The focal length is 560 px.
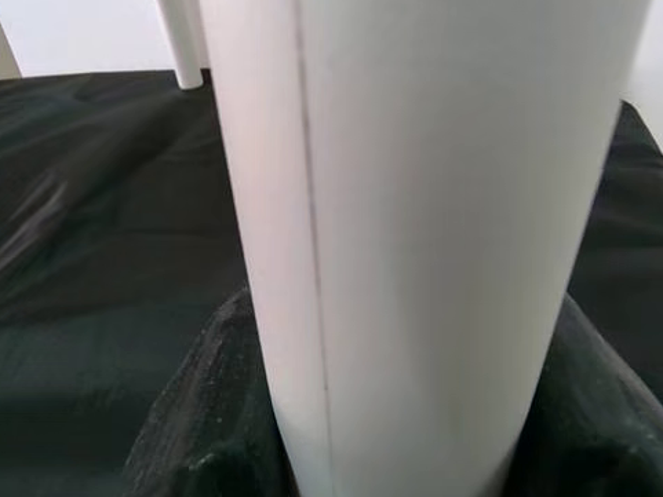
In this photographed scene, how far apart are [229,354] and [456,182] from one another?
0.035m

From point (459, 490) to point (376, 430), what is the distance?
14 millimetres

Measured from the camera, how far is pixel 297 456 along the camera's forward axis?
2.52 inches

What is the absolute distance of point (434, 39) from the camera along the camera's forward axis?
43mm

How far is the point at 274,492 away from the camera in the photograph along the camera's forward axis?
0.205 ft

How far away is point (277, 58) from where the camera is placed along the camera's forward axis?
47mm

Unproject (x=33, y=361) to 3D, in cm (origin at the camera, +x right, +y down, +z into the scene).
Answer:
(-11.6, 4.4, 21.8)

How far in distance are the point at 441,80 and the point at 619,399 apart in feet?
0.127

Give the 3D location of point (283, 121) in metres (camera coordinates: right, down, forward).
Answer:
(-0.004, -0.011, 0.050)

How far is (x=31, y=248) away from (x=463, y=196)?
11.61 inches

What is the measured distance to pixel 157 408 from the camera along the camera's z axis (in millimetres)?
65

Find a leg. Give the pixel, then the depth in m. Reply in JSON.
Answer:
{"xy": [429, 207], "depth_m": 0.051}

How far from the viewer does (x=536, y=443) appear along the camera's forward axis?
0.062m

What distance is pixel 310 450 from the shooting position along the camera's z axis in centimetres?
6.2

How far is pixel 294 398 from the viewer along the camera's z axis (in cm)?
6.0
